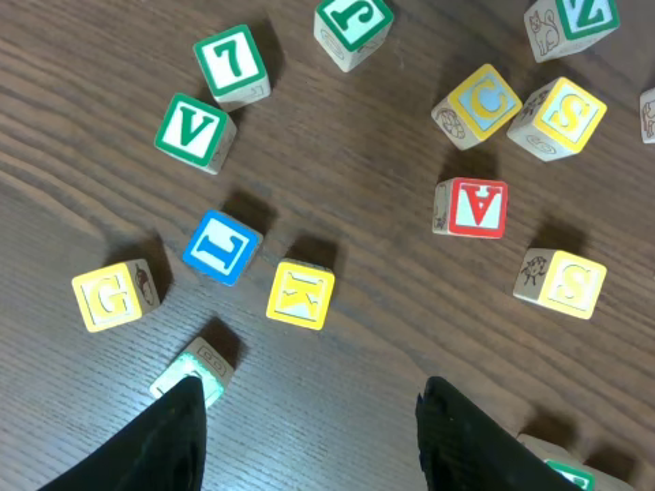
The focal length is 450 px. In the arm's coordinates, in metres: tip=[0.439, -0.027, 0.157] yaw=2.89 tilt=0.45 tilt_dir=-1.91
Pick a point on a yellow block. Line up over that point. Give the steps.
Yellow block: pixel (303, 281)
Where the gripper would land: (296, 309)
Offset right in the image ≈ 0.003 m
Offset up in the image ≈ 0.015 m
Image right, in the arm's axes = (cos(yaw), sin(yaw)) = (cos(2.89), sin(2.89)) = (-0.969, 0.249)
Image up, in the arm's axes = (-sin(yaw), cos(yaw)) = (-0.249, -0.969)
Move = offset right × image right + offset up × image up = 0.003 × (-0.969, 0.249) + 0.015 × (-0.249, -0.969) = (-0.007, -0.014) m
Goal = tip + move = (0.439, -0.027) + (-0.007, -0.014) = (0.432, -0.041) m
Distance to move = √((-0.007)² + (-0.014)²) = 0.016 m
Already lined up (within 0.02 m)? 0.016 < 0.02, so yes
